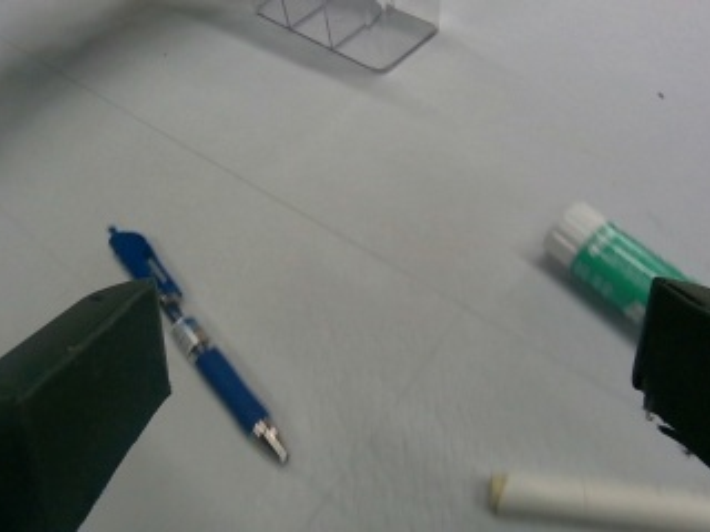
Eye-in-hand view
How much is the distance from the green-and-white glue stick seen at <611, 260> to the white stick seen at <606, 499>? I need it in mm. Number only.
86
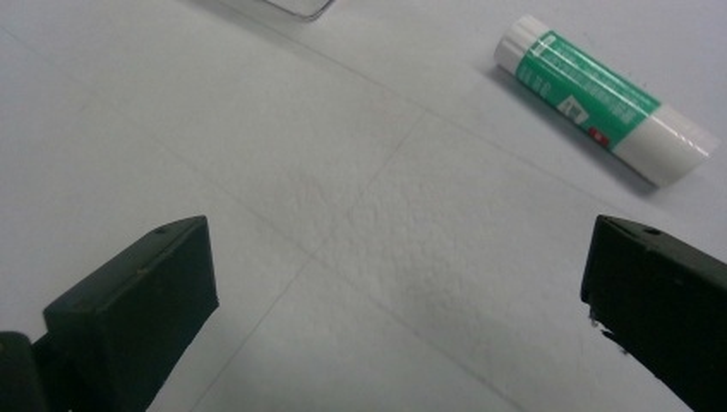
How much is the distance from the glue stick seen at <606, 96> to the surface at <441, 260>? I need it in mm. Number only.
98
